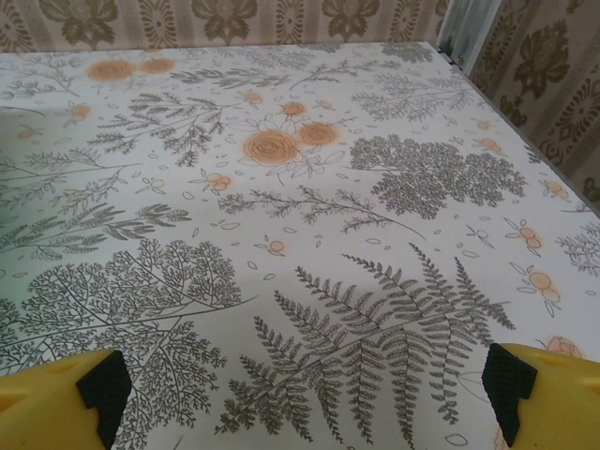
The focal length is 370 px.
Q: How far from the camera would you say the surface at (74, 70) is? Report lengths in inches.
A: 12.8 inches
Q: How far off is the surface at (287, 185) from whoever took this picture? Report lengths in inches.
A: 9.9 inches
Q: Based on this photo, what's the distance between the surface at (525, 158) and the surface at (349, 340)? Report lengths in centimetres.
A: 21.8 centimetres
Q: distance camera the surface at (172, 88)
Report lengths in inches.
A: 12.5 inches
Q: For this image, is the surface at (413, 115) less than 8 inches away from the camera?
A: no
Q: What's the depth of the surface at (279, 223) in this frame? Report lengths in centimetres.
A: 22.8 centimetres
